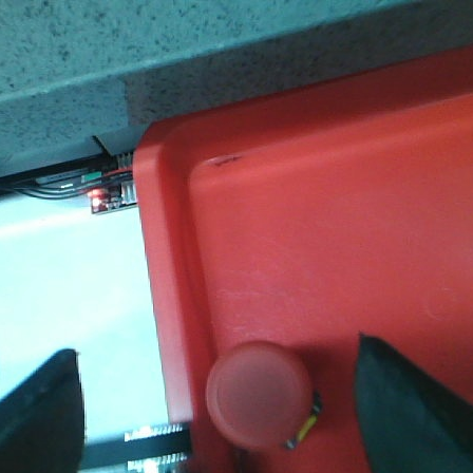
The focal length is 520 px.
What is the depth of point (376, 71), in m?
0.252
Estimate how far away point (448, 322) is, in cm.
25.1
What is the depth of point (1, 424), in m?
0.082
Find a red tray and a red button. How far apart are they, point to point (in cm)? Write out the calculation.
Red tray: pixel (407, 211), depth ~ 27.1 cm
Red button: pixel (258, 394), depth ~ 18.2 cm
Gap across the image ~ 10.9 cm
Depth gap = 27.1 - 18.2 = 8.9 cm
Straight-line distance = sqrt(gap across the image**2 + depth gap**2) = sqrt(10.9**2 + 8.9**2) = 14.1 cm
